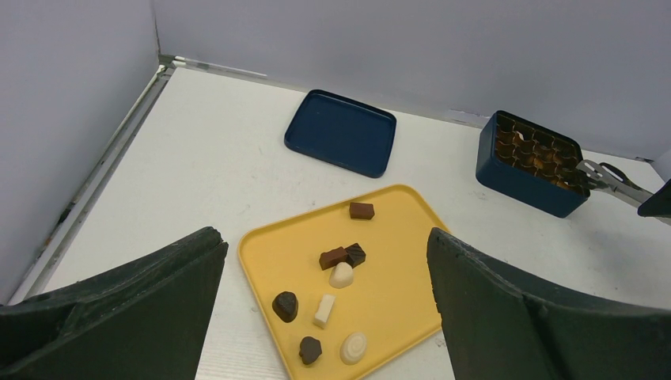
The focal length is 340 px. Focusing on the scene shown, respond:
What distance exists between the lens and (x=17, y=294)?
0.39m

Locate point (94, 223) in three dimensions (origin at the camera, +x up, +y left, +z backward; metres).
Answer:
(-0.037, 0.303, -0.429)

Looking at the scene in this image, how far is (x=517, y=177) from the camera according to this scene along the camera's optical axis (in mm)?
601

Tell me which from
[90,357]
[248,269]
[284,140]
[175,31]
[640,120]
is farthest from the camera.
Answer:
[640,120]

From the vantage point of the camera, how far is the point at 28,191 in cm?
40.4

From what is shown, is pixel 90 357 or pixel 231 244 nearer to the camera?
pixel 90 357

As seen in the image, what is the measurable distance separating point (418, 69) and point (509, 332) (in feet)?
2.24

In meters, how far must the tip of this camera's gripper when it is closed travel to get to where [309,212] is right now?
0.35

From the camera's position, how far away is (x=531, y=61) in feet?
2.17

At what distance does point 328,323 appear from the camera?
0.41 meters

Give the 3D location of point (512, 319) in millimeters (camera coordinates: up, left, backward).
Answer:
(-28, -39, -75)

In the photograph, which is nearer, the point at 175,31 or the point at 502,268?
the point at 502,268

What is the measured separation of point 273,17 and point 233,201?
35.6 centimetres

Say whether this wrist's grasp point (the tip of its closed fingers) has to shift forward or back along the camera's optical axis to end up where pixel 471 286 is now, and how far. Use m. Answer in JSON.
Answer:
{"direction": "back", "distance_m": 0.051}

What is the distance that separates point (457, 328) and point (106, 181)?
519 mm

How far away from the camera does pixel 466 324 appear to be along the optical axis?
10.2 centimetres

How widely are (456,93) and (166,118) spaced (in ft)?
1.87

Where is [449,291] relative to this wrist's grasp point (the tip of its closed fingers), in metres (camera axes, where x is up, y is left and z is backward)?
(-0.017, -0.045, 0.032)

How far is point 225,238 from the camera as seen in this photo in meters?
0.46

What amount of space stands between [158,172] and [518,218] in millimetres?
598

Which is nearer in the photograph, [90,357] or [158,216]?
[90,357]

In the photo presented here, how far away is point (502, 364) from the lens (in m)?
0.08

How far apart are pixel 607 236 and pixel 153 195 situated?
30.33 inches

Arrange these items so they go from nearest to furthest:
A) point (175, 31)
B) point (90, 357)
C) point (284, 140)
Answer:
point (90, 357) < point (284, 140) < point (175, 31)

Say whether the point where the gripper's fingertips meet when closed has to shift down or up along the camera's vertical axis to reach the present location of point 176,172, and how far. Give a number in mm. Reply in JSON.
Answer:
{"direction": "up", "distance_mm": 50}

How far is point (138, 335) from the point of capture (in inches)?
3.37

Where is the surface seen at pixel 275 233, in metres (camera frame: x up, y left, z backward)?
(-0.053, 0.080, -0.474)
